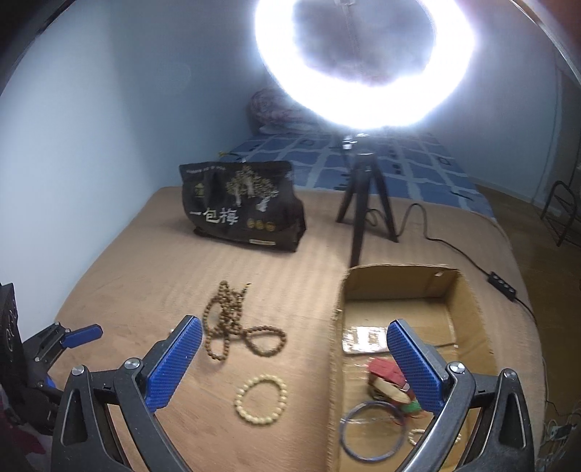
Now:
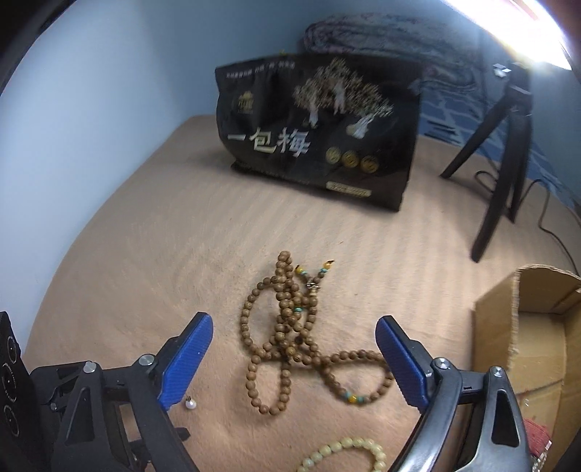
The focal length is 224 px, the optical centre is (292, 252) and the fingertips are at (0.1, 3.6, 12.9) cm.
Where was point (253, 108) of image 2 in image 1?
[204, 194]
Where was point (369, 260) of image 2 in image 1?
[272, 281]
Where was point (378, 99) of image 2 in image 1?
[271, 187]
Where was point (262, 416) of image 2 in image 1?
[215, 366]
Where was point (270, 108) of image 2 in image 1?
[213, 195]
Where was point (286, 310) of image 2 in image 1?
[226, 311]
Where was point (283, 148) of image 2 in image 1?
[223, 220]
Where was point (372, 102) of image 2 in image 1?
[267, 189]
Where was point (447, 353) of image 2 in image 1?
[321, 327]
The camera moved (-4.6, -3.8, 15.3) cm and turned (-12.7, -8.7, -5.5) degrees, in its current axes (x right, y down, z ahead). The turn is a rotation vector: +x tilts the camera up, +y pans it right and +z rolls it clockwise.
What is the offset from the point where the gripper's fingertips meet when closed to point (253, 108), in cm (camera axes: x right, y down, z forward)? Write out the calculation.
Match in image 1: (204, 194)
Lens distortion: too large to triangulate
Estimated depth ≈ 21.6 cm
Right of the camera ≈ -4.4 cm
Down from the camera ≈ -16.6 cm
Offset = (right, down, depth) - fingertips = (-4.4, -16.6, 21.6) - (0.1, 3.6, 12.9) = (-4.5, -20.2, 8.7) cm
Between the fingers? no
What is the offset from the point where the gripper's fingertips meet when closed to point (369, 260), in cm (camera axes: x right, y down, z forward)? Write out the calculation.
Match in image 1: (272, 281)
Lens distortion: small
Without the rotation = (272, 281) rotated by (12.7, 8.7, 5.5) degrees = (306, 231)
Disparity in x = 306 - 369 = -63 px
Pixels from centre = 306 - 292 = 14 px
Depth = (focal length × move right - pixels from centre × move ahead) / disparity = (224 × (-4.6) - 14 × 15.3) / (-63) = (-1030.4 - 214.2) / (-63) = -1244.6 / (-63) = 19.8 cm
Right of the camera ≈ 7.1 cm
Down from the camera ≈ 0.7 cm
Offset = (right, down, depth) - fingertips = (7.1, 0.7, 19.8) - (0.1, 3.6, 12.9) = (7.0, -2.9, 6.9) cm
Between the fingers? no
